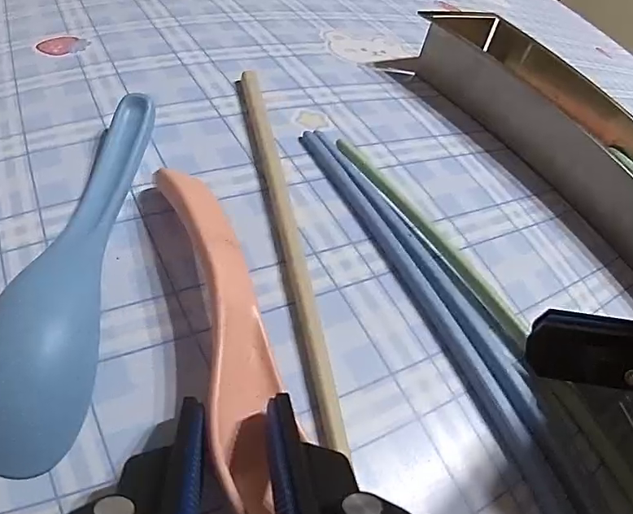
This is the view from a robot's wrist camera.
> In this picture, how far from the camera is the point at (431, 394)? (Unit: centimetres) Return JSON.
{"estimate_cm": 15.0}
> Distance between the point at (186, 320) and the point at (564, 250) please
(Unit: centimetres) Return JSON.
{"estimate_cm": 17.6}
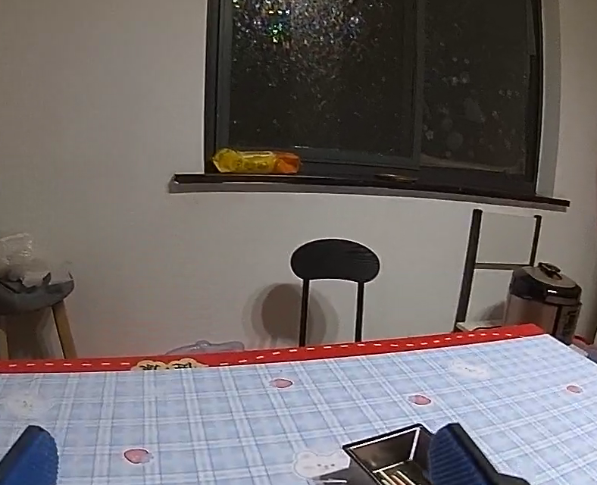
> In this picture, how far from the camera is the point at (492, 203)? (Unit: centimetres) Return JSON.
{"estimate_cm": 164.8}
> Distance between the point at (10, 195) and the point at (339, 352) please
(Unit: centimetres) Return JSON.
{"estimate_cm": 101.9}
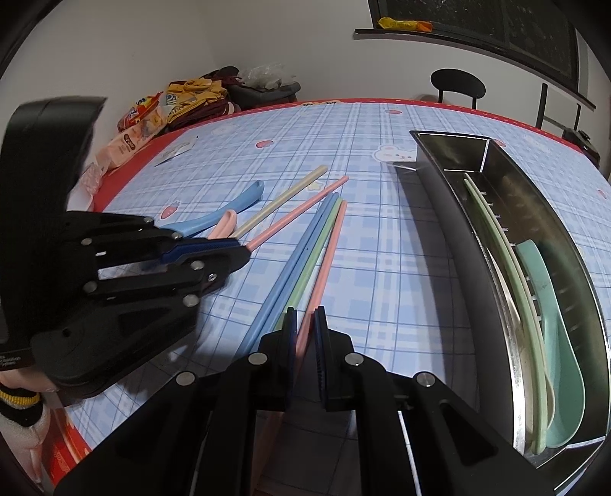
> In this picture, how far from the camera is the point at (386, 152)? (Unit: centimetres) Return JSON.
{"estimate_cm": 23.6}
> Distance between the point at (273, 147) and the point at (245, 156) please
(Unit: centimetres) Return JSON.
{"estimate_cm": 4.0}
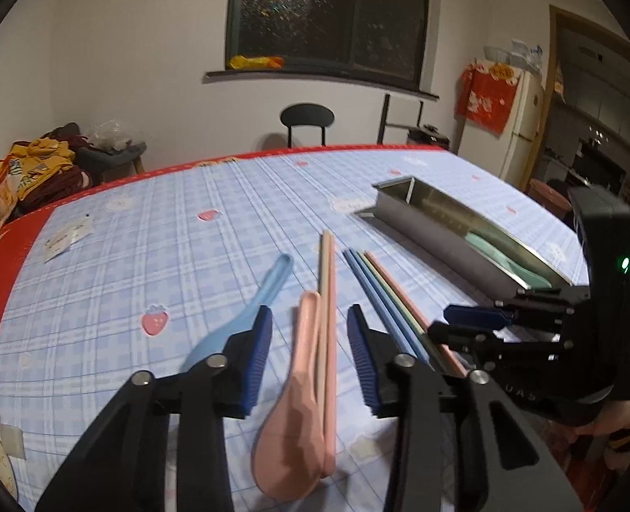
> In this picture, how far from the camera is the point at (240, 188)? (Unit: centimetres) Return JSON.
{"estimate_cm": 36.0}
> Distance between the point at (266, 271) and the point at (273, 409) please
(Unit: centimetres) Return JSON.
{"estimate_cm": 12.6}
